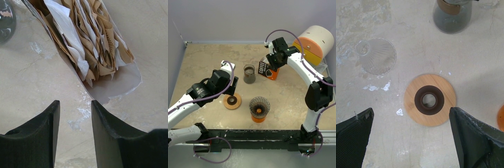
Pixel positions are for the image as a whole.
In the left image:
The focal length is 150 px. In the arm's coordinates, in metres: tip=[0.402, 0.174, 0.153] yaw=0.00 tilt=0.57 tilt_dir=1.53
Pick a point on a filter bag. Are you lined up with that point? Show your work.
Filter bag: at (121, 82)
Going straight down, the gripper lands at: (74, 70)
Offset right in the picture ≈ 0.051 m
Offset up in the picture ≈ 0.013 m (measured in the arm's xy plane; from this camera angle, the point appears below the landing spot)
Picture right, in the arm's axes = (cos(yaw), sin(yaw)) = (cos(0.00), sin(0.00)) = (1.000, 0.000)
Picture up, in the arm's axes = (-sin(yaw), cos(yaw)) = (0.000, 1.000)
Move = offset right * picture right + offset up * picture up = 0.051 * (1.000, 0.000) + 0.013 * (0.000, 1.000) = (0.051, 0.013) m
Target = tip + move = (0.402, 0.174) + (0.051, 0.013) = (0.453, 0.187) m
Length of the move = sqrt(0.051^2 + 0.013^2) = 0.053 m
Lined up (within 0.02 m)? 0.053 >= 0.02, so no
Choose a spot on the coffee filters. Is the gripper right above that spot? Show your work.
Coffee filters: at (90, 45)
Going straight down, the gripper lands at: (74, 70)
Offset right in the picture ≈ 0.013 m
Offset up in the picture ≈ 0.054 m
Picture right, in the arm's axes = (cos(yaw), sin(yaw)) = (cos(0.00), sin(0.00)) = (1.000, 0.000)
Picture up, in the arm's axes = (-sin(yaw), cos(yaw)) = (0.000, 1.000)
Move = offset right * picture right + offset up * picture up = 0.013 * (1.000, 0.000) + 0.054 * (0.000, 1.000) = (0.013, 0.054) m
Target = tip + move = (0.402, 0.174) + (0.013, 0.054) = (0.415, 0.228) m
Length of the move = sqrt(0.013^2 + 0.054^2) = 0.056 m
Lined up (within 0.02 m)? 0.056 >= 0.02, so no
